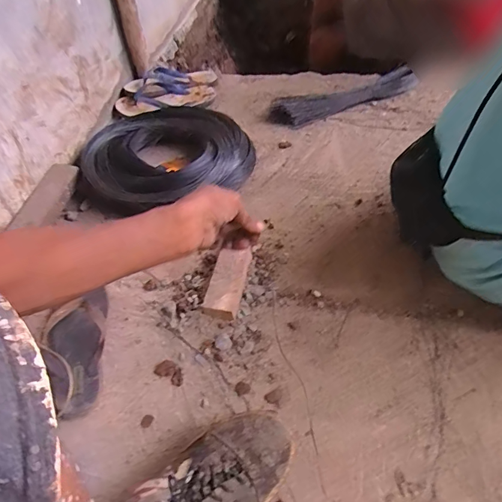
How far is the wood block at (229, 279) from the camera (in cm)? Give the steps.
Endpoints: (248, 247), (228, 320)
True span ≈ 13.1 cm
Span in the image = √((248 − 228)² + (320 − 247)²) = 76 px
Focal length ≈ 410 px
Distance = focal length × true span ÷ span in the image = 410 × 13.1 ÷ 76 = 70.7 cm
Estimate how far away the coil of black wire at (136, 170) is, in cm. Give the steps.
Endpoints: (76, 190), (255, 147)
True span ≈ 41.5 cm
Span in the image = √((255 − 76)² + (190 − 147)²) = 184 px
Distance = focal length × true span ÷ span in the image = 410 × 41.5 ÷ 184 = 92.5 cm
